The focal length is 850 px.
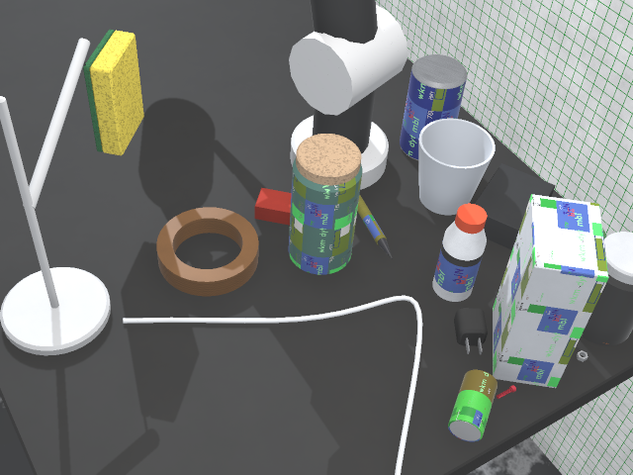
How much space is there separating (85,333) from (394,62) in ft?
1.45

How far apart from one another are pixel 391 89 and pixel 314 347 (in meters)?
0.45

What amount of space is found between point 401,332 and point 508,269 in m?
0.13

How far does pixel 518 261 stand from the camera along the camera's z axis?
2.641 ft

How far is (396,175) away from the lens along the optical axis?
41.43 inches

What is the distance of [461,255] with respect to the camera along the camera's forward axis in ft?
2.84

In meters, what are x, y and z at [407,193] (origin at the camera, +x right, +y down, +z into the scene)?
(0.111, -0.054, 1.032)

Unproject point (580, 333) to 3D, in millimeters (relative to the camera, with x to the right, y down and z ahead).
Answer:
(243, 89, 784)

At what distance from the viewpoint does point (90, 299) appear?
875 mm

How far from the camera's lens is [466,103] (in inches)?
62.58

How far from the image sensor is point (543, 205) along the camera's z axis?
0.78m

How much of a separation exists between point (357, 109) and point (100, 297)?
35.1 cm

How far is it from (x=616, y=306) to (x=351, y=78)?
1.163 ft

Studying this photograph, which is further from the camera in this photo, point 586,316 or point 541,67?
point 541,67

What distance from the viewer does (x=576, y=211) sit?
2.553 ft

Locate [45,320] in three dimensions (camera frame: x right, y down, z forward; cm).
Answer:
(-27.2, 8.3, 85.4)

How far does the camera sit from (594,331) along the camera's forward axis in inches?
34.37

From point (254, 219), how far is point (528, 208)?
0.33 m

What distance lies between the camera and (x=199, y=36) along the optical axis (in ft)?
4.04
